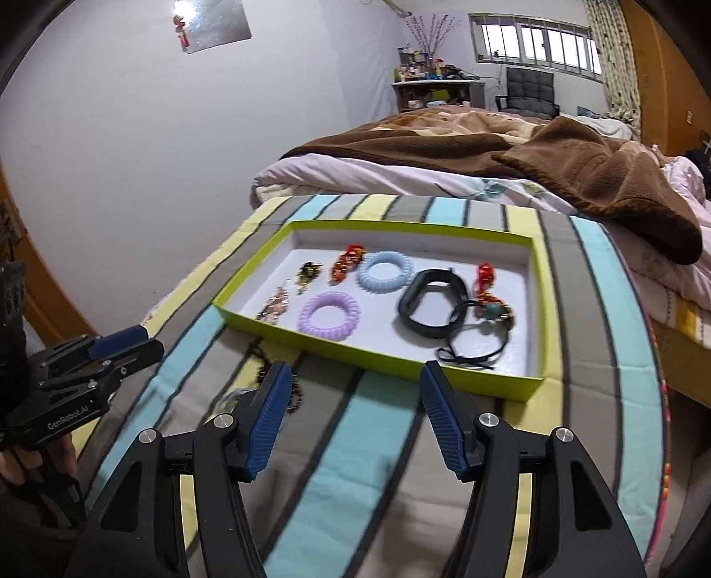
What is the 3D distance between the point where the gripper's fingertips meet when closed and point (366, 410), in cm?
5.9

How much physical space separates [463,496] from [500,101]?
2594mm

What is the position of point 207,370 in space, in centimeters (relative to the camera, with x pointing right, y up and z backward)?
(-13.6, -6.7, -22.4)

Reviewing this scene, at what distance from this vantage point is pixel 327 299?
24.9 cm

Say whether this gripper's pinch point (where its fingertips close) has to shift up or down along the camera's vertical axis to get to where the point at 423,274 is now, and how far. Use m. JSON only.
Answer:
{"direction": "up", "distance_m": 0.056}

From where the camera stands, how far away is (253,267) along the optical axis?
0.29 metres

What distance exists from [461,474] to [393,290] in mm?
195

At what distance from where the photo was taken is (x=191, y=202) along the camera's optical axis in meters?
1.10

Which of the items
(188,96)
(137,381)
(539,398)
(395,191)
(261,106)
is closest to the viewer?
(539,398)

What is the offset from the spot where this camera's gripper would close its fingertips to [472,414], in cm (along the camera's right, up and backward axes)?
(3.7, 0.0, 5.3)

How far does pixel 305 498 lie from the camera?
0.13m

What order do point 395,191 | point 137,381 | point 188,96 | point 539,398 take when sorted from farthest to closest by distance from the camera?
point 188,96, point 395,191, point 137,381, point 539,398

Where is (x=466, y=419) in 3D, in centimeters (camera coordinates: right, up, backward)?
(3.5, -3.7, -7.4)

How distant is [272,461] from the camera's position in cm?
15.5

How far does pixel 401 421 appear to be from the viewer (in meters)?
0.16

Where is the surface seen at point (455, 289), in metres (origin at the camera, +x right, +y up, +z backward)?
(0.085, 0.008, -0.217)

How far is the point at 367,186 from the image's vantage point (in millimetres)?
583

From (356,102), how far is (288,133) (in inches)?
27.49

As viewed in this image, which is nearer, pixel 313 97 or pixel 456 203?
pixel 456 203

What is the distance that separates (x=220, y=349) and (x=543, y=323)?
276mm

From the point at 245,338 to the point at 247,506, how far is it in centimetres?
15.4

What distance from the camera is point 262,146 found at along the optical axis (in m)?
1.28

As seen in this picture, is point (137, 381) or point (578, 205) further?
point (578, 205)

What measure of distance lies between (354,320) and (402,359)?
2.82 inches

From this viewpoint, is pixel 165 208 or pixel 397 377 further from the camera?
pixel 165 208

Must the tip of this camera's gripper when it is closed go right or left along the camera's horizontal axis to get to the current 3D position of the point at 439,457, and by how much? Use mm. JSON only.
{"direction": "right", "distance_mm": 51}

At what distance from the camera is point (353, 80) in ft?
5.11
